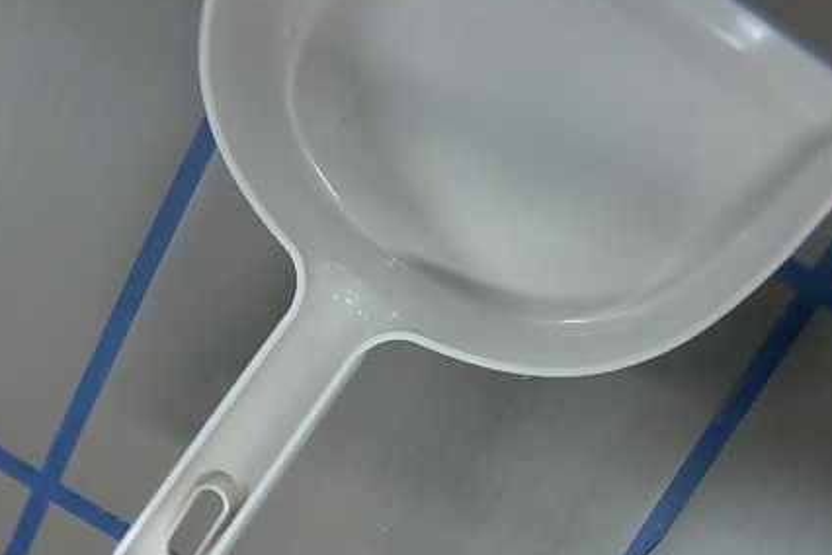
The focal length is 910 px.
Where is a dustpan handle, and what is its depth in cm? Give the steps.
Location: (170, 552)
Endpoints: (208, 424), (278, 473)
Apparent size = √((278 − 208)² + (473 − 424)²) = 85 px
Real size ≈ 3.0 cm
Distance from the camera = focal length × real size / apparent size = 910 × 3.0 / 85 = 32.1 cm
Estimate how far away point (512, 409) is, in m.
0.37
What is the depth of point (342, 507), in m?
0.39
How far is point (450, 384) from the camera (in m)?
0.38
